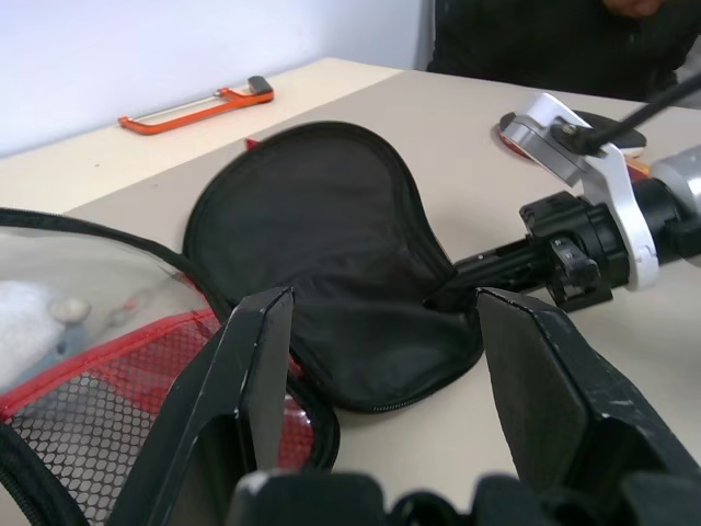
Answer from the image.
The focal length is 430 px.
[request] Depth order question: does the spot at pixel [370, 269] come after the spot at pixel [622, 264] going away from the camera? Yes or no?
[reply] yes
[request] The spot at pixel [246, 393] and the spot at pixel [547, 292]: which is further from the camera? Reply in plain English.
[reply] That would be the spot at pixel [547, 292].
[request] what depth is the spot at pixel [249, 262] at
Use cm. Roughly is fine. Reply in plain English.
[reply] Around 32 cm.
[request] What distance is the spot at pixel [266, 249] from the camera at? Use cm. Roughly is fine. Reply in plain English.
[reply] It's about 33 cm away.
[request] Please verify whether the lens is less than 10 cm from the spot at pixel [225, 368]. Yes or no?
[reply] yes
